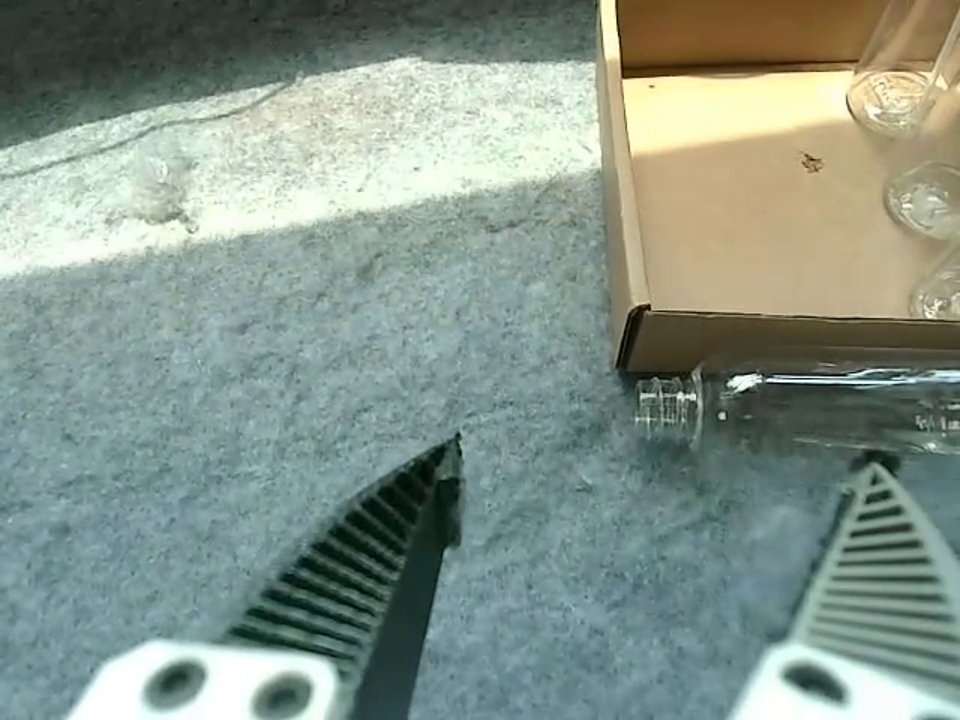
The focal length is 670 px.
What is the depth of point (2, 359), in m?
0.25
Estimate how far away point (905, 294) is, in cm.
23.8
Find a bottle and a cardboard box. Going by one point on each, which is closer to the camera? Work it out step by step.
Bottle: pixel (861, 398), depth ≈ 19.9 cm
Cardboard box: pixel (752, 231), depth ≈ 25.3 cm
Comparison: 19.9 < 25.3
Closer: bottle
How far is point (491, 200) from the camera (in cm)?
27.1
